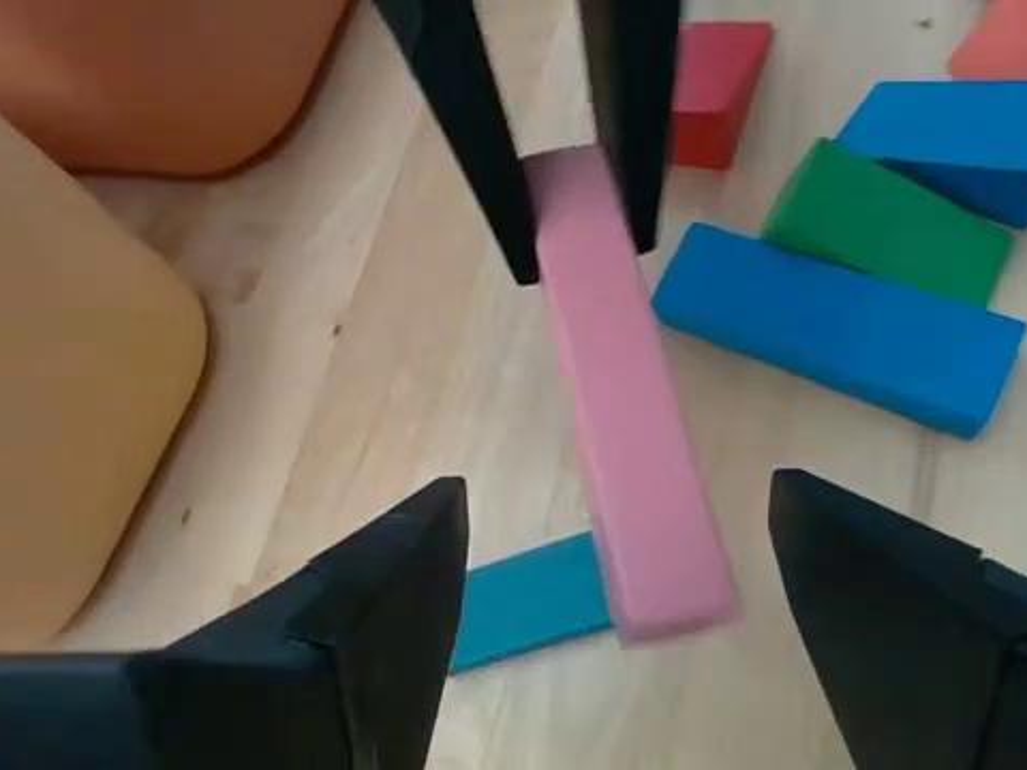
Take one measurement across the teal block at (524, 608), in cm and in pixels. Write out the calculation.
True size ≈ 2.4 cm
Edges: (509, 556), (536, 648)
Size in the image = sqrt((536 - 509)^2 + (648 - 556)^2) = 96 px
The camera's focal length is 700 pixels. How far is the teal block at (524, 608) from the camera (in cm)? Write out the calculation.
Distance = focal length * true size / size in the image = 700 * 2.4 / 96 = 17.5 cm
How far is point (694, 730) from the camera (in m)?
0.17
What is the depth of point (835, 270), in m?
0.18
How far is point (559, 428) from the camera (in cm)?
21.0
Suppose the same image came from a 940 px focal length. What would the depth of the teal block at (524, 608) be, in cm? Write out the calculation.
Distance = focal length * true size / size in the image = 940 * 2.4 / 96 = 23.5 cm
